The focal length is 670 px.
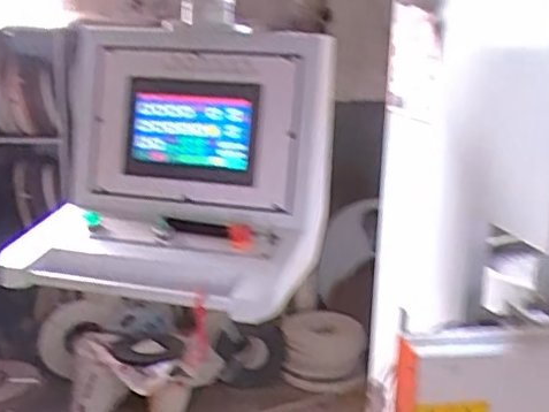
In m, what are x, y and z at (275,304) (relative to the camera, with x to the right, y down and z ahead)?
(0.002, 0.151, 1.034)

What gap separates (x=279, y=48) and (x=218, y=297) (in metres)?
0.45

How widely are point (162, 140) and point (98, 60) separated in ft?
0.63

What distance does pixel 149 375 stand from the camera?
8.718 feet

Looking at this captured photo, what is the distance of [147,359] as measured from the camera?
2681mm

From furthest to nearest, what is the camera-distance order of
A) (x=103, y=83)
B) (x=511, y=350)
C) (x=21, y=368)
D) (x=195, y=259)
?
(x=21, y=368), (x=103, y=83), (x=195, y=259), (x=511, y=350)

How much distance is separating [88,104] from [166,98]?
0.18 metres

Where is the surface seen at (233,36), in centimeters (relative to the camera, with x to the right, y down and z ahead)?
(-7.4, -30.4, 121.0)

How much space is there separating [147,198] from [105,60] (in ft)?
0.87

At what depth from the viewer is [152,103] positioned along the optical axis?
1.26 meters

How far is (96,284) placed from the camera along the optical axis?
1098 mm

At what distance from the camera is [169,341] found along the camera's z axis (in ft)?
9.31

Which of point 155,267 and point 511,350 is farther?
point 155,267

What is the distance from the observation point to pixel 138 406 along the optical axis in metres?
2.78

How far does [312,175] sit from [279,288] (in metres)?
0.27

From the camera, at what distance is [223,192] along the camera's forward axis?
49.15 inches

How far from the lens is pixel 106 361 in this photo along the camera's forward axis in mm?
2735

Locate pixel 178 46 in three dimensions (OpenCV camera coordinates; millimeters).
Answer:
(-172, -288, 1224)

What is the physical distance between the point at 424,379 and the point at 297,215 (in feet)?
1.45

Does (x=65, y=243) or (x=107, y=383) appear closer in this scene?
(x=65, y=243)

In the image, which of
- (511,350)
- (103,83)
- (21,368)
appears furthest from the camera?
(21,368)

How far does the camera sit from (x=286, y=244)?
1145mm

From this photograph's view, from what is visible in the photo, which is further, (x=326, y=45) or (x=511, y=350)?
(x=326, y=45)
